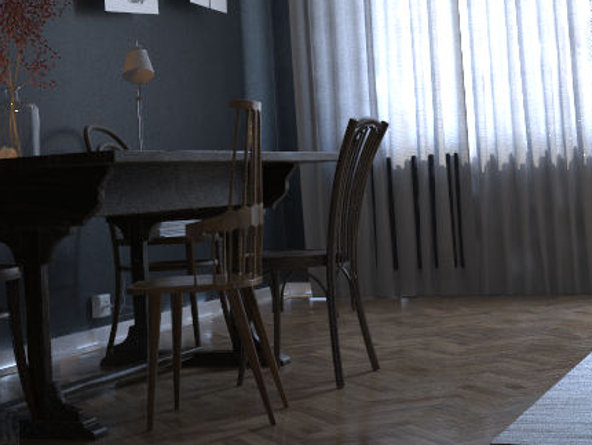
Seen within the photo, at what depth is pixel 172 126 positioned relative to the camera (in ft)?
18.9

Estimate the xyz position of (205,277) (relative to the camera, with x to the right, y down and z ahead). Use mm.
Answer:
(-251, 152, 3399)

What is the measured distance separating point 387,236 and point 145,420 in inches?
130

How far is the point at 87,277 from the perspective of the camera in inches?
198

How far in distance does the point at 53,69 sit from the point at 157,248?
109 centimetres

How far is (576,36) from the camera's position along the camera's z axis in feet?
19.8

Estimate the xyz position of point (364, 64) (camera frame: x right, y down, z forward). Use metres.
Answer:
(0.37, -0.85, 6.56)

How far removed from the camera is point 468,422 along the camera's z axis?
3.10 meters

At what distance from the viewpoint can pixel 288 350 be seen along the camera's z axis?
15.2ft

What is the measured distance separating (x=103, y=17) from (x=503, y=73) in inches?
84.4

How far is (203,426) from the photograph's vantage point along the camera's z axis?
3232 mm

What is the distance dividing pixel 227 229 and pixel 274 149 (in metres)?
3.76

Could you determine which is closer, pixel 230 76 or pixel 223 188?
pixel 223 188

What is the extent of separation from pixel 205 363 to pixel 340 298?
2377mm

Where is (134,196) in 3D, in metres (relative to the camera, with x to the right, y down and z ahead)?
(-0.46, -0.07, 3.44)

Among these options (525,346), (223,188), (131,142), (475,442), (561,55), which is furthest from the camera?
(561,55)

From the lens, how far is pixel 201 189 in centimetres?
383

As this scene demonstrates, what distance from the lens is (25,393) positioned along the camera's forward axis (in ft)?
10.4

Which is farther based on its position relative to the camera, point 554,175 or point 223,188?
point 554,175

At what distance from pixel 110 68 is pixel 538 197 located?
2.27 m

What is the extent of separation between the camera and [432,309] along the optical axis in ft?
19.1

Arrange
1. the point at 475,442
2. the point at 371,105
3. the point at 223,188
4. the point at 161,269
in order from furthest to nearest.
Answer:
the point at 371,105
the point at 161,269
the point at 223,188
the point at 475,442

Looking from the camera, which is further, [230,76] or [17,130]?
[230,76]
